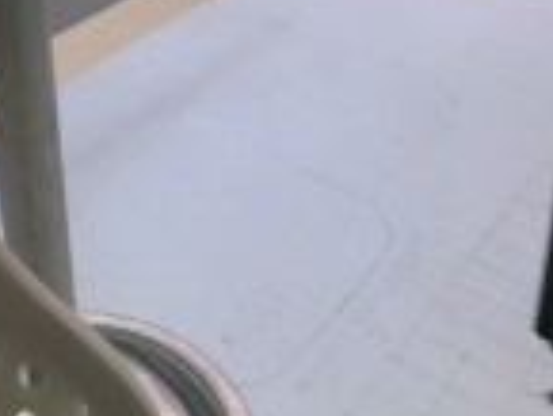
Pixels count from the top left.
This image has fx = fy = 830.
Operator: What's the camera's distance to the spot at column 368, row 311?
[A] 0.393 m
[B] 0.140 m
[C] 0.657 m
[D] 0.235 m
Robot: A
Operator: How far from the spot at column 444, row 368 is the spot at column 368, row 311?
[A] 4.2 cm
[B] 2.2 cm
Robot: A
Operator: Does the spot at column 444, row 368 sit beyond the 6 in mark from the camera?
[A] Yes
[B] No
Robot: A
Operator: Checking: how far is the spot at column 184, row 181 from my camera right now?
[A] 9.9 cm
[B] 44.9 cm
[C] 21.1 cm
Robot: B
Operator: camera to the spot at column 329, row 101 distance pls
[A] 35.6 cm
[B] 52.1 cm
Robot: B
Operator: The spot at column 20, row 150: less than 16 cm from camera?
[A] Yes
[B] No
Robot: B
